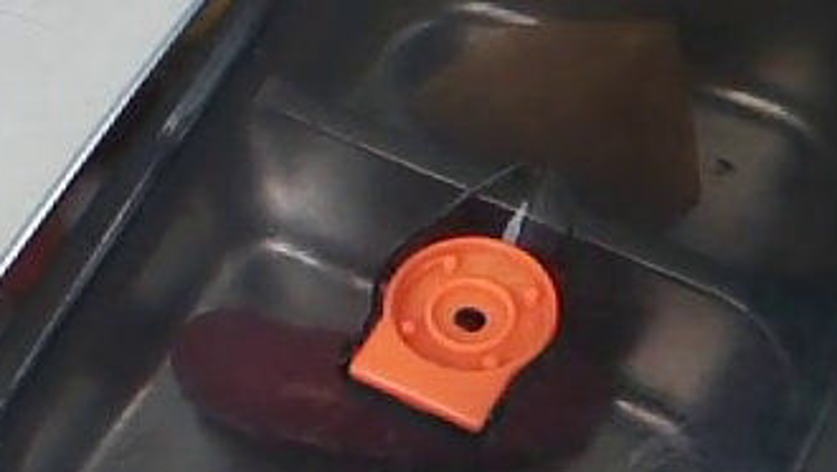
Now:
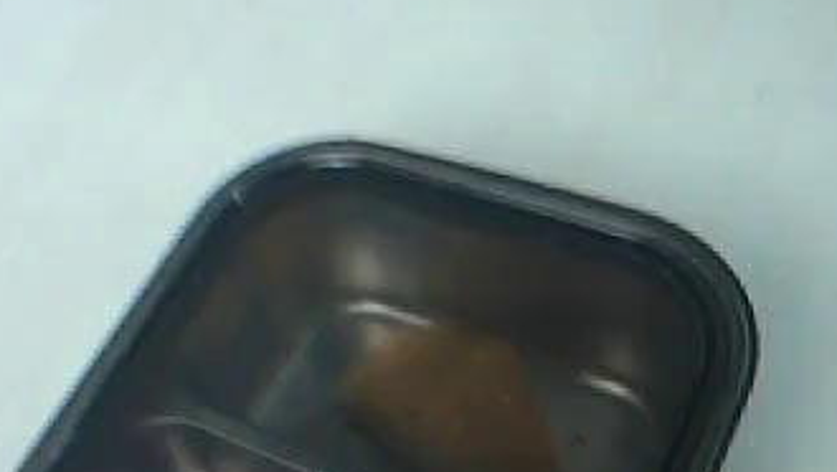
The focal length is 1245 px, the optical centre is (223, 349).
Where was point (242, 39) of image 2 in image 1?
out of view
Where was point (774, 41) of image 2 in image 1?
out of view
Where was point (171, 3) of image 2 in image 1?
out of view
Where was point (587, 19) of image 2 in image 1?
out of view
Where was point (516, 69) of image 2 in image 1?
out of view
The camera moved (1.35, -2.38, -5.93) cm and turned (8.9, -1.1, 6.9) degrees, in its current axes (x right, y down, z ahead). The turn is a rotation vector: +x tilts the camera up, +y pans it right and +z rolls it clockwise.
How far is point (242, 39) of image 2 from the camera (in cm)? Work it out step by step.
Match in image 1: out of view, so can't triangulate
Depth: about 49.4 cm
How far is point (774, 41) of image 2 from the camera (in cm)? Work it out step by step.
Match in image 1: out of view, so can't triangulate
Depth: about 42.6 cm
